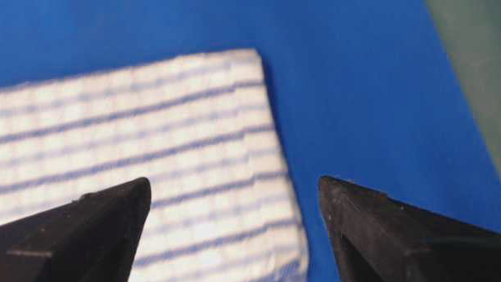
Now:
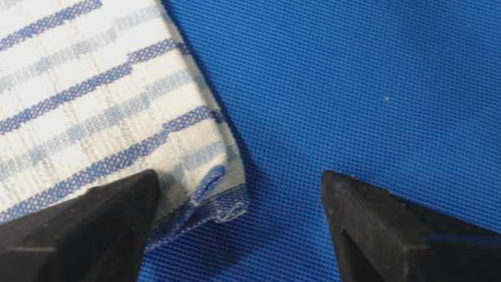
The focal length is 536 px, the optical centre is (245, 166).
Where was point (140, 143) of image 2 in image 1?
[248, 231]
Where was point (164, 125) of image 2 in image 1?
[266, 223]
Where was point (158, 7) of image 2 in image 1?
[277, 148]
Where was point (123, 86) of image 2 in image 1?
[246, 194]
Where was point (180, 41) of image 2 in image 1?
[286, 172]
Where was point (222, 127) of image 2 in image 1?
[300, 232]
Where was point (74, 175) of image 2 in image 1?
[204, 240]
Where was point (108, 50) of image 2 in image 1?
[241, 168]
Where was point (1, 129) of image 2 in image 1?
[169, 202]
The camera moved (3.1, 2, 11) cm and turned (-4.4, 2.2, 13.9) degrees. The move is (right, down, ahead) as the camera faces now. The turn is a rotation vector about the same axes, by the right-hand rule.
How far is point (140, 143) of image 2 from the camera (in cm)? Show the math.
Same point in image 1: (248, 231)
Lens distortion: small
Corrected for the turn = (248, 231) rotated by (4.4, -2.2, -13.9) degrees = (238, 190)
Shift in x = 238 - 140 = 98 px
Pixels from centre = 238 - 245 = -7 px
Depth = (focal length * move right - pixels from centre * move ahead) / shift = (536 * 3.1 - (-7) * 11) / 98 = (1661.6 - (-77)) / 98 = 1738.6 / 98 = 17.7 cm
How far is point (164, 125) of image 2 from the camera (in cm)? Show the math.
Same point in image 1: (266, 223)
Lens distortion: small
Corrected for the turn = (266, 223) rotated by (4.4, -2.2, -13.9) degrees = (254, 178)
Shift in x = 254 - 164 = 90 px
Pixels from centre = 254 - 245 = 9 px
Depth = (focal length * move right - pixels from centre * move ahead) / shift = (536 * 3.1 - 9 * 11) / 90 = (1661.6 - 99) / 90 = 1562.6 / 90 = 17.4 cm
